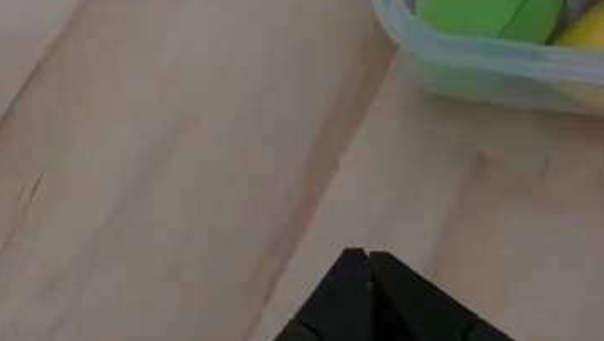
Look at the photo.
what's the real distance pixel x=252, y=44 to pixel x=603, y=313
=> 177 mm
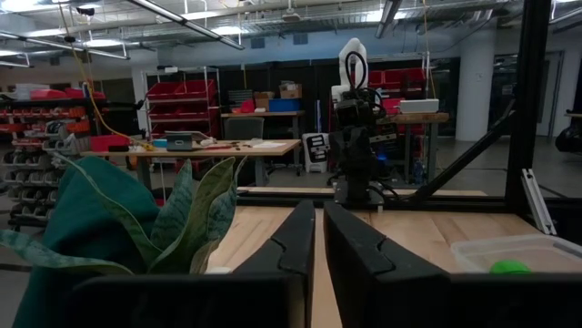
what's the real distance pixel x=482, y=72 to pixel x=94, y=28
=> 6293 mm
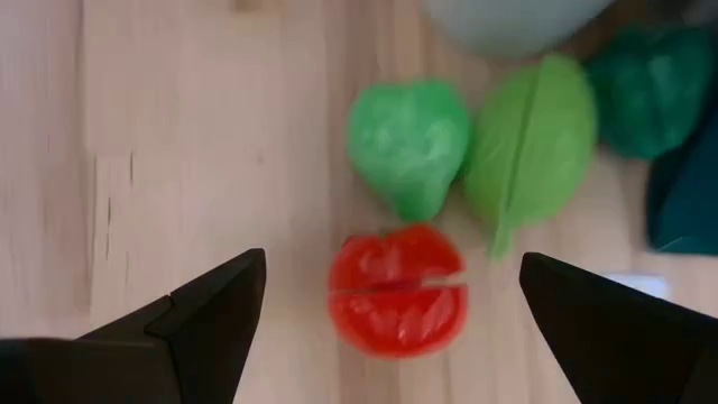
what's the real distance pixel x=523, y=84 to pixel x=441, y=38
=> 59 mm
